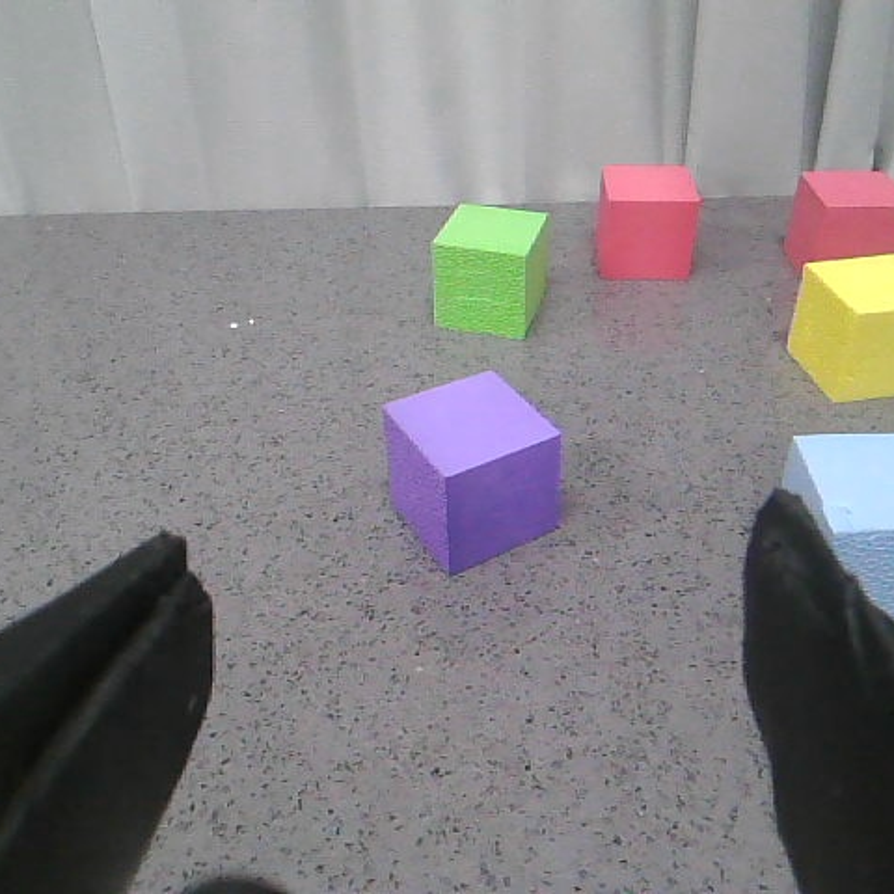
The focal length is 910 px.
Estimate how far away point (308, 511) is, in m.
0.45
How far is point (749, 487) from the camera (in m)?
0.46
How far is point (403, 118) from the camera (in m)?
0.70
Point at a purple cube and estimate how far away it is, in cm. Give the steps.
Pixel: (472, 447)
Endpoints: (449, 384), (504, 550)
Apparent span = √((504 − 449)² + (550 − 384)²) = 175 px
Real span ≈ 8.1 cm
Distance from the camera = focal length × real span ÷ apparent span = 910 × 8.1 ÷ 175 = 42.1 cm
